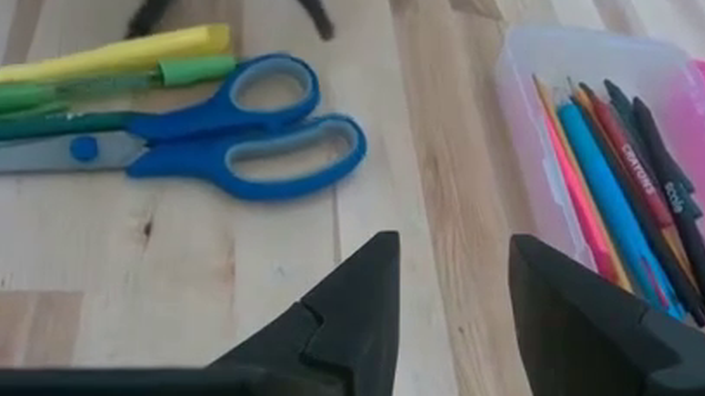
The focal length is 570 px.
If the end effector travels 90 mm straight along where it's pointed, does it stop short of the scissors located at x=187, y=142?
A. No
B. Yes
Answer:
B. Yes
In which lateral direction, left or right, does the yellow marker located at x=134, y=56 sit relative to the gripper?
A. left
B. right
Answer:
A. left
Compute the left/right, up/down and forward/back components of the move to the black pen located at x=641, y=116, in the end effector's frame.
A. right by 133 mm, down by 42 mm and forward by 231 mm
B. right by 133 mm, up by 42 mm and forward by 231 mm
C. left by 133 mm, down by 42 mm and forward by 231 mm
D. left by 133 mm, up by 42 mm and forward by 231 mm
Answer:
A. right by 133 mm, down by 42 mm and forward by 231 mm
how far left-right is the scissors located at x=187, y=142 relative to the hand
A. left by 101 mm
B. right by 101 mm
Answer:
A. left by 101 mm
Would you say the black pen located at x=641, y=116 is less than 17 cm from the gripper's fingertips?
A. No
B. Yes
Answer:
A. No
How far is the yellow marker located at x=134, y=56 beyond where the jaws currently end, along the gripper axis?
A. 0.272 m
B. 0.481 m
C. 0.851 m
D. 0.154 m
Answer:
D. 0.154 m
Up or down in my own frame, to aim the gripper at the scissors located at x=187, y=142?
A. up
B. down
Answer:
B. down
